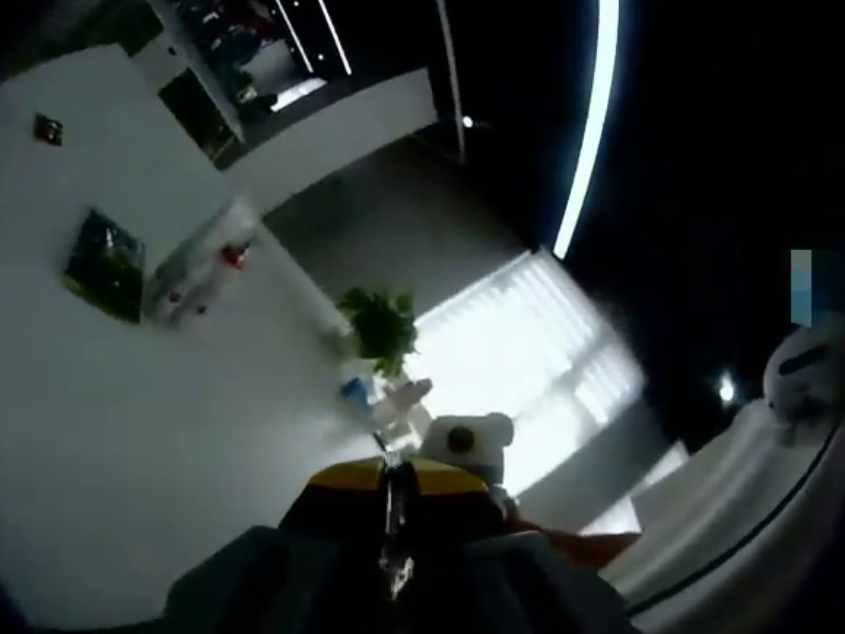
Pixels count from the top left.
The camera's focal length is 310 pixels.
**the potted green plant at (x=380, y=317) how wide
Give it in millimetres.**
Approximately 272mm

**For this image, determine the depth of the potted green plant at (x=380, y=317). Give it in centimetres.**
Approximately 123cm

